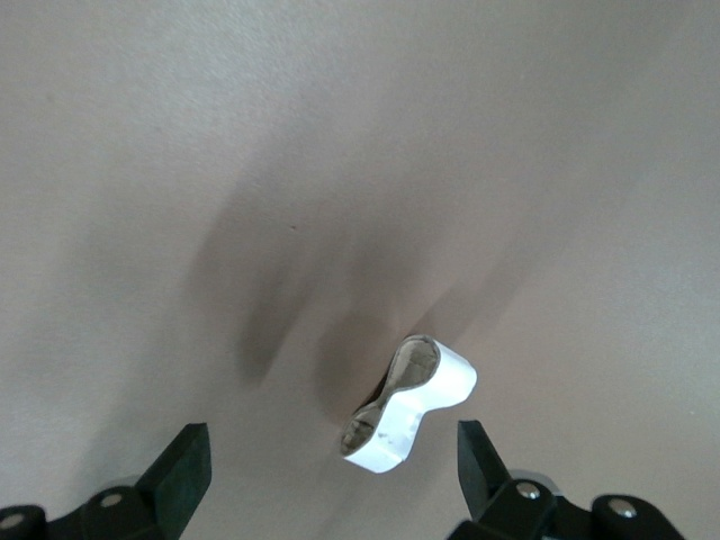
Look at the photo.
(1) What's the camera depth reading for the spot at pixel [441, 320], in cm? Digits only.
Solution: 18.2
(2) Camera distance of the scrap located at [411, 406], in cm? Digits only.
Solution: 16.1
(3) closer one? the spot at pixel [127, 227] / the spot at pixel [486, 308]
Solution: spot at pixel [127, 227]
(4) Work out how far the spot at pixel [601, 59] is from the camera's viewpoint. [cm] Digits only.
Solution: 16.7
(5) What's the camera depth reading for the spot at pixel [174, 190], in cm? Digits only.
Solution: 14.6
